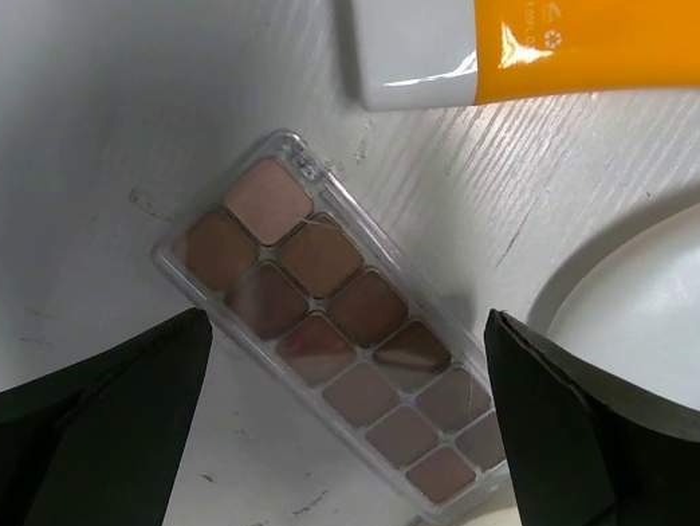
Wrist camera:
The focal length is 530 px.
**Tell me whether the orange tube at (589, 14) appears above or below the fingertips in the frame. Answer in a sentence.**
The orange tube at (589, 14) appears above the fingertips in the frame.

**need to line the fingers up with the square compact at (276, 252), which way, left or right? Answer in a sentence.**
In the photo, the square compact at (276, 252) is found to the left of the gripper.

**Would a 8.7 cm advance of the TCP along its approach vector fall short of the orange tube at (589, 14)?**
Nope

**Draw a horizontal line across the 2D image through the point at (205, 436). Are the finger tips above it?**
Yep.

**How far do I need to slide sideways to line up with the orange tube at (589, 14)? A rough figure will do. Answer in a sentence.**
For the fingers to line up with the orange tube at (589, 14), the hand should shift 0.06 m to the right.

